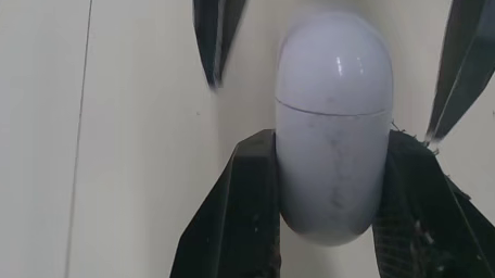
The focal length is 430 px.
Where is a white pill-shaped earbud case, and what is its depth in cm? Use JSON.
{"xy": [332, 133], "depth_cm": 7.0}
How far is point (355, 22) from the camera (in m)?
0.08
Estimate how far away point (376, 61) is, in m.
0.07
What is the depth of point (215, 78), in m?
0.10
